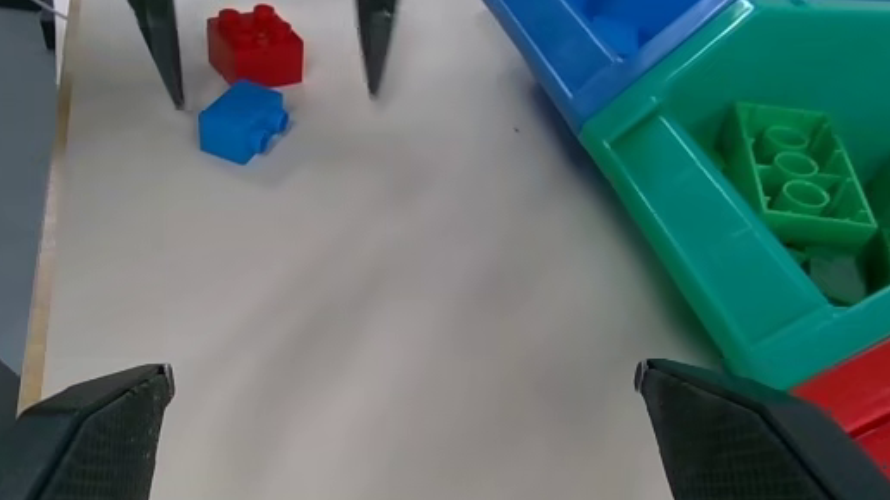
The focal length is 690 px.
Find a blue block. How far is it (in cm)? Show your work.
Pixel: (238, 125)
Edge pixels: (208, 153), (278, 91)
Apparent size = √((278 - 208)² + (153 - 91)²) = 94 px
Actual size ≈ 3.6 cm
Depth = focal length × actual size / apparent size = 690 × 3.6 / 94 = 26.4 cm
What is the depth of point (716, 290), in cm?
19.8
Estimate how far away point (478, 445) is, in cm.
19.1
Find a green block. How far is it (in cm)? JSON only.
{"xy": [787, 159], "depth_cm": 22.1}
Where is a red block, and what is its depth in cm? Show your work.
Pixel: (254, 45)
Edge pixels: (209, 46), (302, 46)
Apparent size = 302 - 209 = 93 px
Actual size ≈ 3.9 cm
Depth = focal length × actual size / apparent size = 690 × 3.9 / 93 = 28.9 cm
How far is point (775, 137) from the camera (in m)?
0.232
